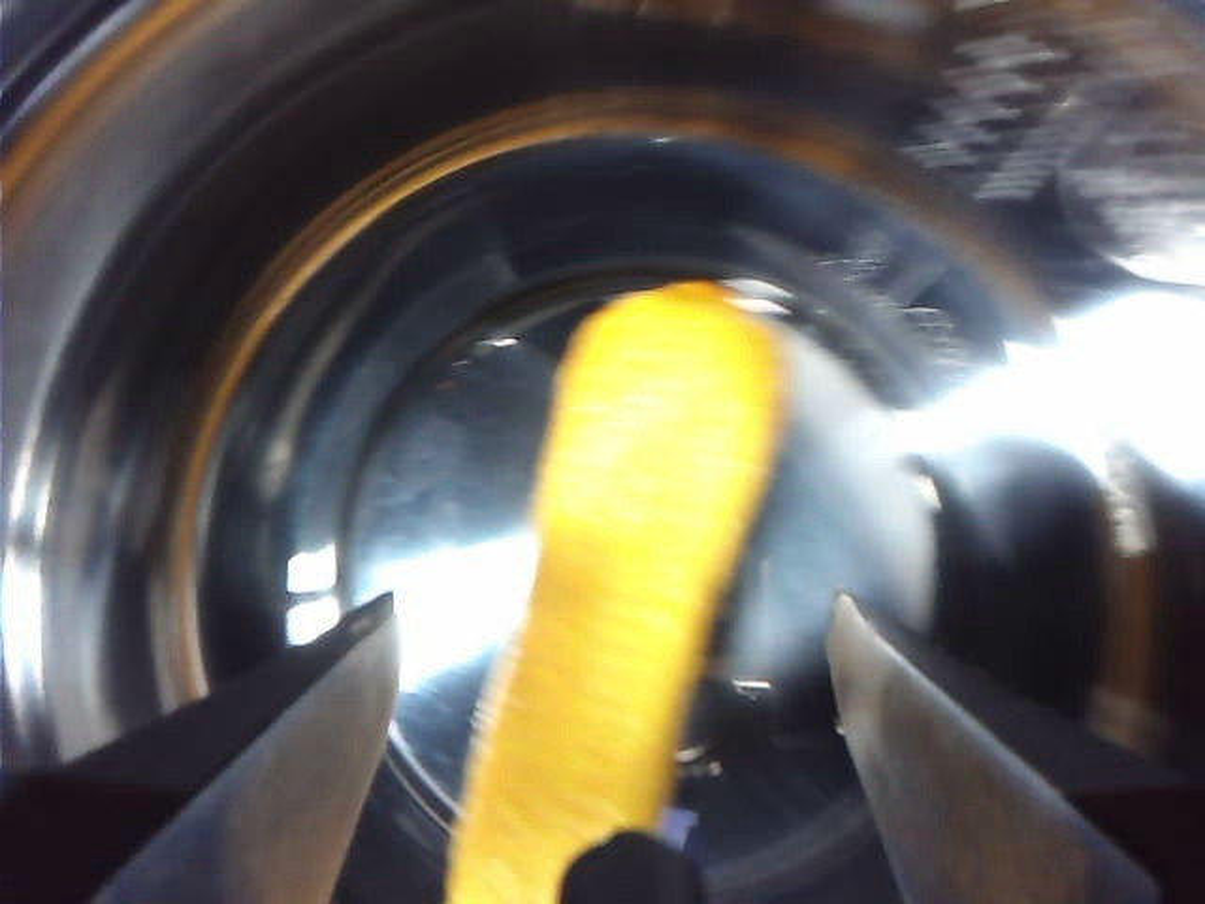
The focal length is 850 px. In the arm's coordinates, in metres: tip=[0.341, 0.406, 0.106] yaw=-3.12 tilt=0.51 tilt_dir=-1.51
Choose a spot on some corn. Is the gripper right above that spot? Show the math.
Corn: at (631, 586)
Going straight down, the gripper lands at: (616, 613)
Offset right in the image: about 0.002 m
Offset up in the image: about 0.005 m
Image right, in the arm's axes = (cos(yaw), sin(yaw)) = (cos(-3.12), sin(-3.12)) = (-1.000, -0.022)
Image up, in the arm's axes = (-sin(yaw), cos(yaw)) = (0.022, -1.000)
Move = offset right * image right + offset up * image up = 0.002 * (-1.000, -0.022) + 0.005 * (0.022, -1.000) = (-0.002, -0.005) m
Target = tip + move = (0.341, 0.406) + (-0.002, -0.005) = (0.339, 0.401) m
Length of the move = sqrt((-0.002)^2 + (-0.005)^2) = 0.005 m
Lined up (within 0.02 m)? 0.005 < 0.02, so yes
